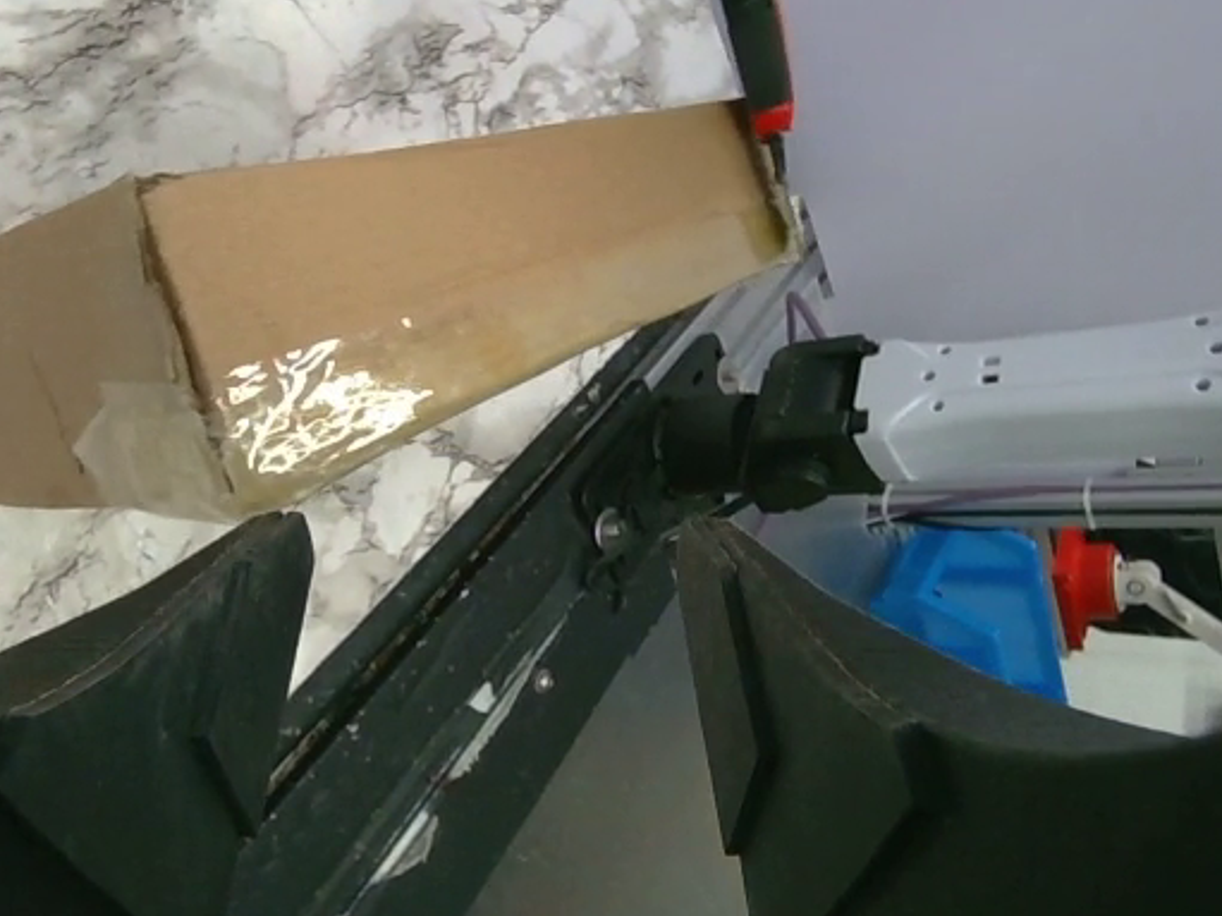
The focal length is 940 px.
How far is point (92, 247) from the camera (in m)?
0.170
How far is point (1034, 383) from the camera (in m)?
0.437
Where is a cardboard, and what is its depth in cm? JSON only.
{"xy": [204, 345], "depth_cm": 16.6}
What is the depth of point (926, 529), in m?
0.906
